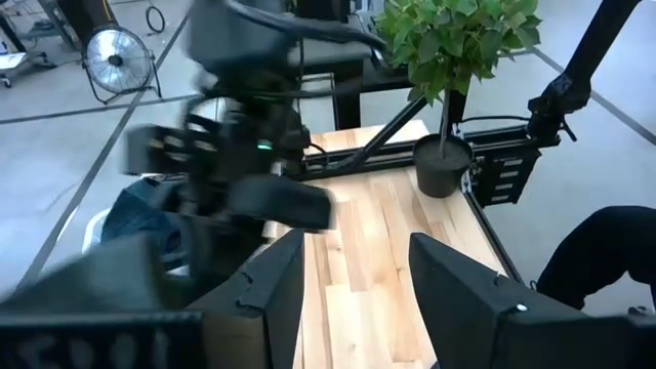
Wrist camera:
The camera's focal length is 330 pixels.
### Which object, the spot at (38, 157) or the spot at (23, 211), has more distance to the camera?
the spot at (38, 157)

### How much distance separates the camera from the spot at (2, 170)?
2.42 metres

### Camera-wise, the spot at (367, 308) or the spot at (15, 241), which is closer?
the spot at (367, 308)

### From where this photo was taken, how far away is the spot at (26, 219)?
2.02 metres

### what depth is the spot at (2, 201) at
2.16 metres

### Calculate the distance from the spot at (26, 219) to the spot at (367, 308).
2.42 metres

### Estimate the true distance between the spot at (2, 201) and the spot at (15, 241).
0.49 metres

